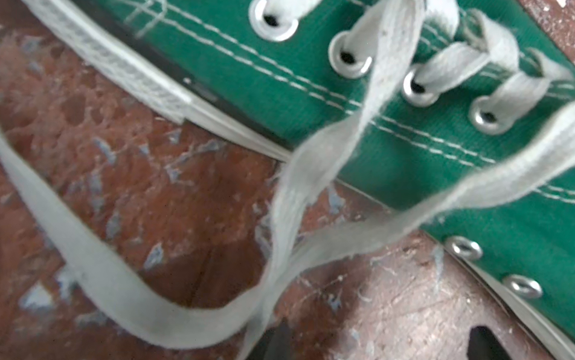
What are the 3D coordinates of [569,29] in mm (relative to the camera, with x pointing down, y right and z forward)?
(-55, 112, 136)

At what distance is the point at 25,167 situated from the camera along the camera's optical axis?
0.112 meters

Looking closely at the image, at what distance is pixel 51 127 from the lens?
4.59 inches

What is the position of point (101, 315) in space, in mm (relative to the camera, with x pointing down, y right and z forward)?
(30, -43, 119)

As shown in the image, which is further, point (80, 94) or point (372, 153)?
point (80, 94)

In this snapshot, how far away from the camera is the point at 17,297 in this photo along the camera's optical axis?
11.7 cm

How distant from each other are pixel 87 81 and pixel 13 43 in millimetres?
18

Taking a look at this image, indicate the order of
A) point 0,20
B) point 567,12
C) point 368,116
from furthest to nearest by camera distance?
point 567,12 → point 0,20 → point 368,116

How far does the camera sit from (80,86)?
4.61 inches

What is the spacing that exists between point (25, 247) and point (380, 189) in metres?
0.086

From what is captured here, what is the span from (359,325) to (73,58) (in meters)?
0.104

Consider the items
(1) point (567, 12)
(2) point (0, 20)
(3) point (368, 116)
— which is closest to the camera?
(3) point (368, 116)

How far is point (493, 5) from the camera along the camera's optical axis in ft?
0.327

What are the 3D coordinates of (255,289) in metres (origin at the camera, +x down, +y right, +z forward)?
(0.027, -0.007, 0.122)

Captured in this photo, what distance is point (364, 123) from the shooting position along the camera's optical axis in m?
0.078

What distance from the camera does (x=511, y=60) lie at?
7.8 centimetres

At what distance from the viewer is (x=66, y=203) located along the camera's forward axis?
118 millimetres

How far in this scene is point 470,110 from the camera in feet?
0.273

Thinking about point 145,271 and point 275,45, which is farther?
point 145,271

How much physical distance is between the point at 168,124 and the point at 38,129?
0.029 meters

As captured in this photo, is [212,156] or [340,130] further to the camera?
[212,156]

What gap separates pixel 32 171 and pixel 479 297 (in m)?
0.131

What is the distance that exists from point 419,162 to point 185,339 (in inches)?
2.94
